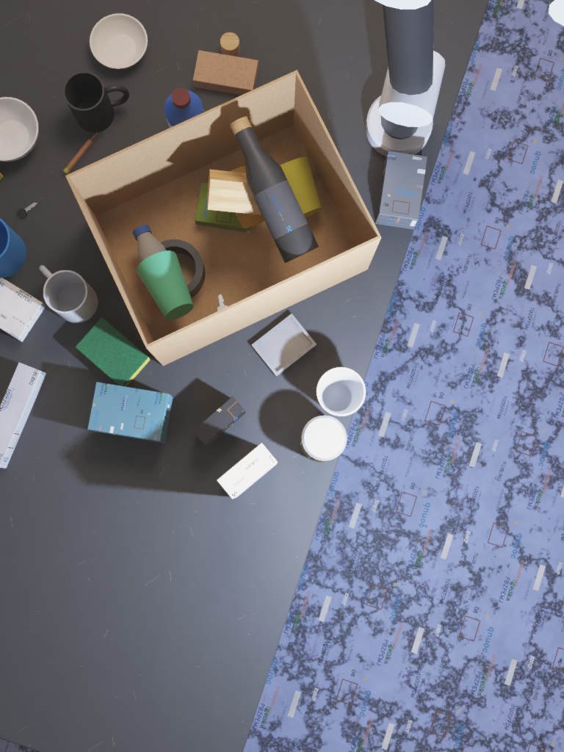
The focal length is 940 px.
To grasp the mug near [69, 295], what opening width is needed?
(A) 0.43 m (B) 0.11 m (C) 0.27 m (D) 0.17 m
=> (B)
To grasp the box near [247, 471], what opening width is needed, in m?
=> 0.04 m
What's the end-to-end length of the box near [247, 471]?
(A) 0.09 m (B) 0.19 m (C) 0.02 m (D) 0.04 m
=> (A)
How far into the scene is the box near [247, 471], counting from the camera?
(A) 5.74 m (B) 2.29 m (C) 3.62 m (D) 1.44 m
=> (D)
